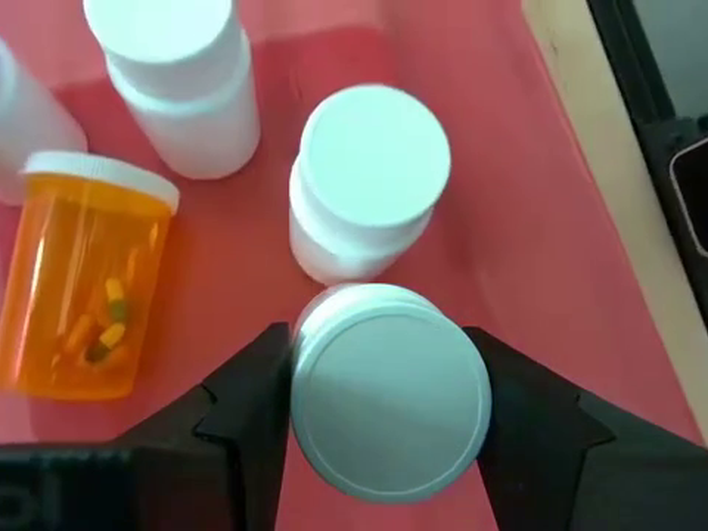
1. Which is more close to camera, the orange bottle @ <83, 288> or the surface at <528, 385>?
the surface at <528, 385>
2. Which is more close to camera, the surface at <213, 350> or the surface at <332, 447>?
the surface at <332, 447>
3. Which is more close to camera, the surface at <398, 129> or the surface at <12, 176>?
the surface at <398, 129>
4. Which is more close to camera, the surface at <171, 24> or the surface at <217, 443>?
the surface at <217, 443>
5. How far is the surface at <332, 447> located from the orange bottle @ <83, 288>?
roughly 96 mm
